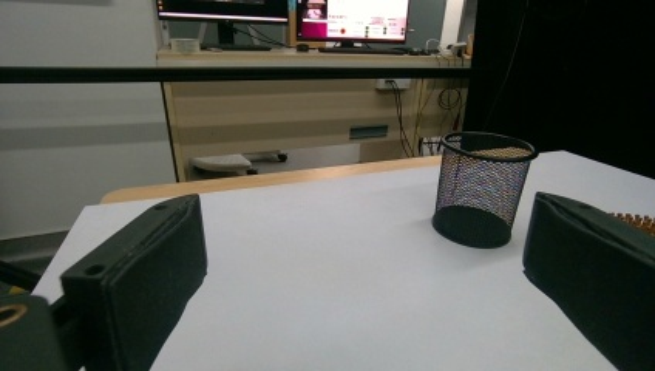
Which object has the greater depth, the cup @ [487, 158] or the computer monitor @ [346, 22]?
The computer monitor
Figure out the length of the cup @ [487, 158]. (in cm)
12.5 centimeters
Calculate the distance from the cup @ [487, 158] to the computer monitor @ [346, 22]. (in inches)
64.9 inches
